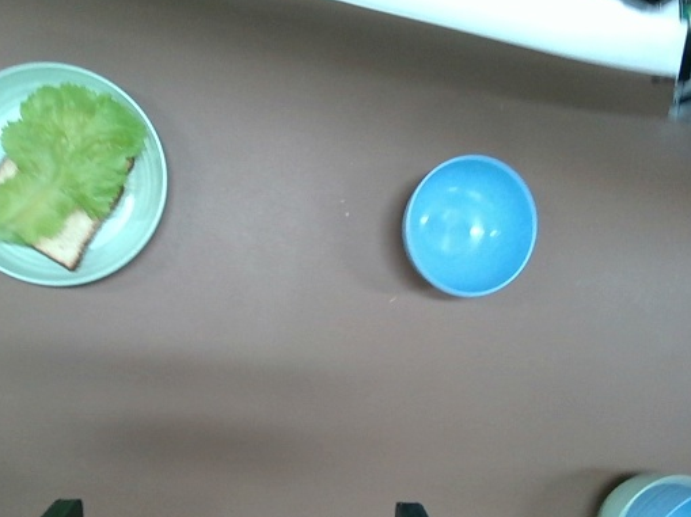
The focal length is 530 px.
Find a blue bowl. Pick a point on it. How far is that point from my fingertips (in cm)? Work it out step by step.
Where the fingertips would meet: at (241, 514), depth ≈ 16.4 cm
Blue bowl: at (470, 221), depth ≈ 55.0 cm
Ahead = object depth - fingertip depth = 55.0 - 16.4 = 38.6 cm
Right of the fingertips ≈ 21.6 cm
Down from the fingertips ≈ -16.0 cm
Straight-line distance = sqrt(ahead^2 + right^2 + down^2) = sqrt(38.6^2 + 21.6^2 + (-16.0)^2) = 47.0 cm
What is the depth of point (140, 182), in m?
0.50
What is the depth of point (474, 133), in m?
0.55
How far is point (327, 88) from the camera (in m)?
0.53
